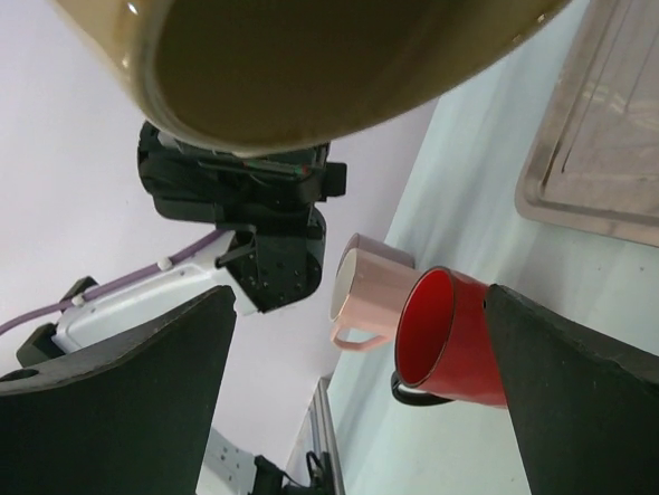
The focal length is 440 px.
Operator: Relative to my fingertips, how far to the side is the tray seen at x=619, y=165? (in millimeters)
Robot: Something like 179 mm right.
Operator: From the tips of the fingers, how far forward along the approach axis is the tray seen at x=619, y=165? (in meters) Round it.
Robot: 0.15 m in the pointing direction.
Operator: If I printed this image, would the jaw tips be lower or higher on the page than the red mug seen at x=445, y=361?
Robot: The jaw tips are higher in the image.
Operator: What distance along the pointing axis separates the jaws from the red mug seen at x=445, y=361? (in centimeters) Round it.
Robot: 3 cm.
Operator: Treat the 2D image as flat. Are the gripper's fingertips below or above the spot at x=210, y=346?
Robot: In the 2D image, the gripper's fingertips are above the spot at x=210, y=346.
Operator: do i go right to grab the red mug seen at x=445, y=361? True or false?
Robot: true
